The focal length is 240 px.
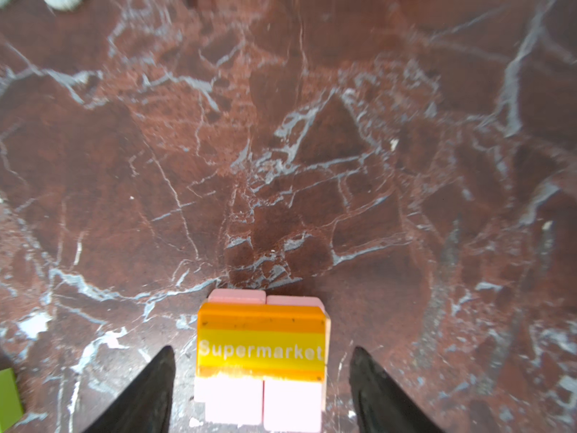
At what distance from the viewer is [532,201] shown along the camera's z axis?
16.7 cm

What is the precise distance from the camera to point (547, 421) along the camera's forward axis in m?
0.168

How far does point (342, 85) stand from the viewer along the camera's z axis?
157 mm

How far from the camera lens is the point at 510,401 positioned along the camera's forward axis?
6.53 inches

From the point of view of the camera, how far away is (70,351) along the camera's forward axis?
142mm

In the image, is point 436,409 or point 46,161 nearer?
point 46,161

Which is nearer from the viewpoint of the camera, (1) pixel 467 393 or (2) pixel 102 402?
(2) pixel 102 402

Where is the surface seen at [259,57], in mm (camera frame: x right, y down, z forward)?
(-19, -93, 152)

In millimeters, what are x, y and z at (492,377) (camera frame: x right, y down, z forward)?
(123, 93, 165)

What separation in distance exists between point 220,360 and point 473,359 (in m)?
0.156

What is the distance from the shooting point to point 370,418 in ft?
0.270

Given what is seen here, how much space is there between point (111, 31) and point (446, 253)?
247mm

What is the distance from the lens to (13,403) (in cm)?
13.3

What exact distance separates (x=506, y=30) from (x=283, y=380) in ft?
0.741

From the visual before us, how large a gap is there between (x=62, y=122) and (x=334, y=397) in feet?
0.780

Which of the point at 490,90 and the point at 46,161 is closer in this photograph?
the point at 46,161

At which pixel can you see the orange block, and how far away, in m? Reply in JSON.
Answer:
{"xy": [262, 340], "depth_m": 0.109}

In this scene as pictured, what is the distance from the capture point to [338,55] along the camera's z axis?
0.157 metres
